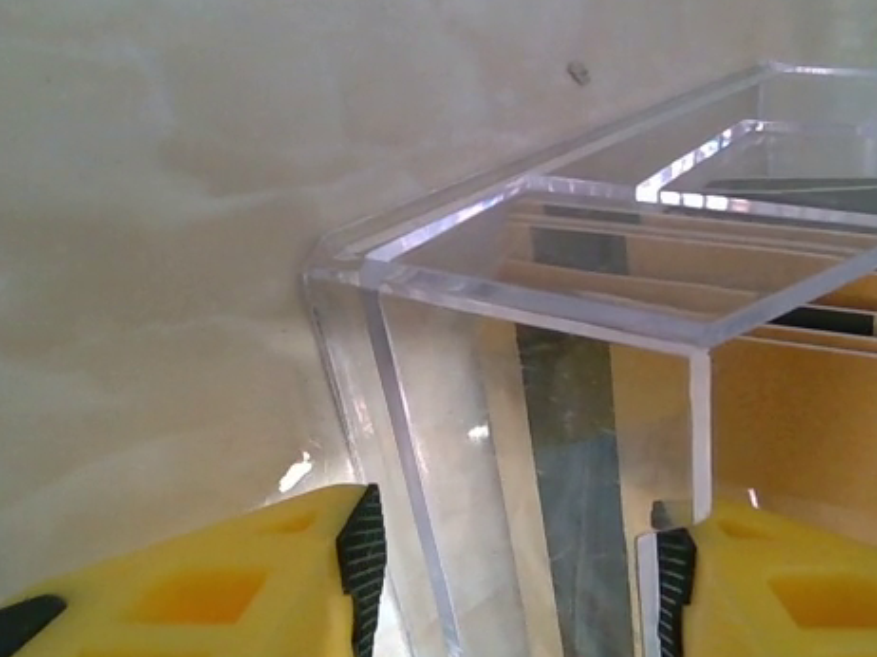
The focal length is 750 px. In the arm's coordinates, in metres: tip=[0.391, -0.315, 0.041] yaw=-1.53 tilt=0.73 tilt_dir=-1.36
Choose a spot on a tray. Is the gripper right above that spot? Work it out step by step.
Tray: pixel (541, 196)
Going straight down, the gripper lands at: (418, 447)
Offset right in the image ≈ 0.017 m
Offset up in the image ≈ 0.036 m
Image right, in the arm's axes = (cos(yaw), sin(yaw)) = (cos(-1.53), sin(-1.53)) = (0.041, -0.999)
Image up, in the arm's axes = (-sin(yaw), cos(yaw)) = (0.999, 0.041)
Move = offset right * image right + offset up * image up = 0.017 * (0.041, -0.999) + 0.036 * (0.999, 0.041) = (0.037, -0.016) m
Target = tip + move = (0.391, -0.315) + (0.037, -0.016) = (0.428, -0.331) m
Length of the move = sqrt(0.037^2 + (-0.016)^2) = 0.040 m
Lined up (within 0.02 m)? 0.040 >= 0.02, so no
